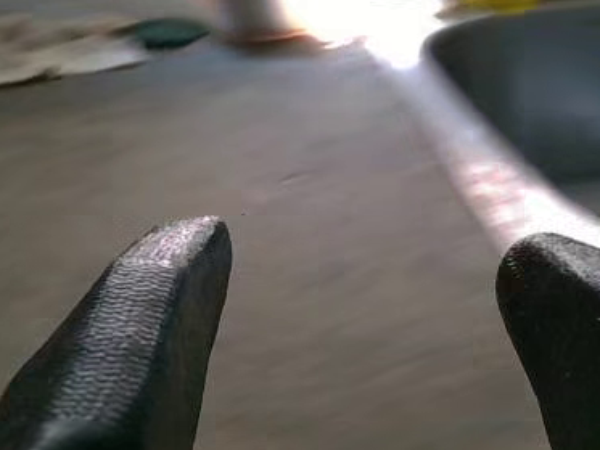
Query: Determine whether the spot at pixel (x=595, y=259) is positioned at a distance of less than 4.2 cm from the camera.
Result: no
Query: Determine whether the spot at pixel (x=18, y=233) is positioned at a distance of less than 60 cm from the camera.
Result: yes
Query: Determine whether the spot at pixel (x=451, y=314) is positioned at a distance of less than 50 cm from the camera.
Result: yes
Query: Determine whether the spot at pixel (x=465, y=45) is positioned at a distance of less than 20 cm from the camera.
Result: no
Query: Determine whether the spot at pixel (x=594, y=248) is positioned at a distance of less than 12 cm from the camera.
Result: yes
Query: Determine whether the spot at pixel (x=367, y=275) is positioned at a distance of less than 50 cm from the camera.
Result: yes
